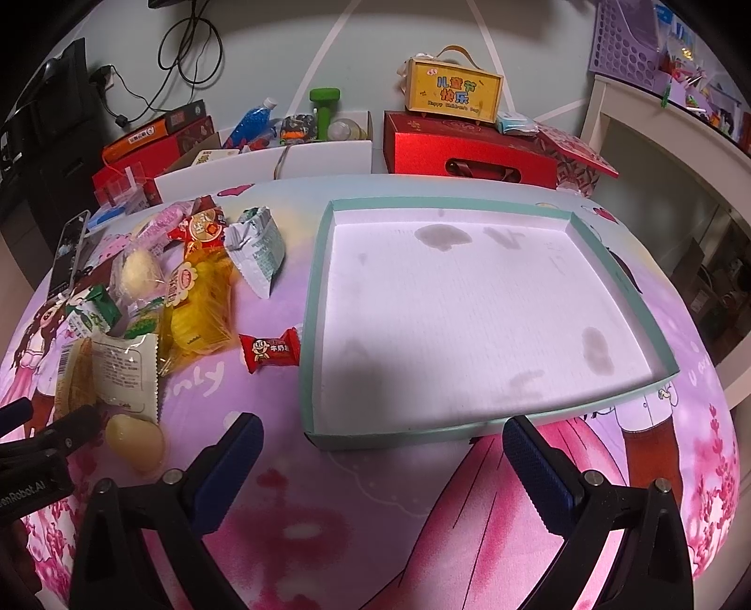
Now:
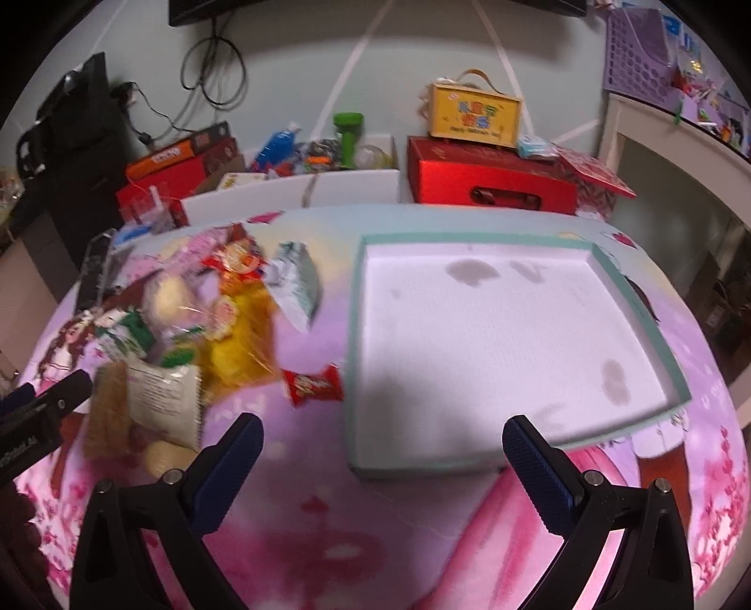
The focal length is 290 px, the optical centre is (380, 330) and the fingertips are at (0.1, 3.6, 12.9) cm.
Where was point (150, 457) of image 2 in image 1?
[111, 432]
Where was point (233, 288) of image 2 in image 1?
[196, 257]
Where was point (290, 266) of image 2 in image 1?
[250, 228]
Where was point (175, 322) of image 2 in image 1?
[140, 295]
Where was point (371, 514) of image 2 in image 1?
[332, 488]
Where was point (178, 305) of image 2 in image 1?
[144, 278]
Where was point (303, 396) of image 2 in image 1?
[261, 362]
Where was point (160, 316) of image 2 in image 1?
[126, 290]
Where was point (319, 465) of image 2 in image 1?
[277, 435]
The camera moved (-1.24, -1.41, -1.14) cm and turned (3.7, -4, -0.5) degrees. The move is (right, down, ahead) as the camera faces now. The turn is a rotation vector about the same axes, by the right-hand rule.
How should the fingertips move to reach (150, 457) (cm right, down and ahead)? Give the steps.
In image 1: (111, 432)
Lens distortion: too large to triangulate
Depth ≈ 13.6 cm
Right of the camera ≈ -15.6 cm
Down from the camera ≈ 8.6 cm
Offset = (right, down, depth) − fingertips = (-15.6, 8.6, 13.6) − (0.1, 3.6, 12.9) = (-15.7, 5.0, 0.7) cm
Between the fingers? no
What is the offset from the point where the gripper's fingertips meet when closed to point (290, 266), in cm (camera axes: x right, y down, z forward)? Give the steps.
In image 1: (250, 228)
Lens distortion: too large to triangulate
Depth ≈ 21.5 cm
Right of the camera ≈ -7.0 cm
Down from the camera ≈ -5.1 cm
Offset = (right, down, depth) − fingertips = (-7.0, -5.1, 21.5) − (0.1, 3.6, 12.9) = (-7.1, -8.7, 8.6) cm
Between the fingers? no
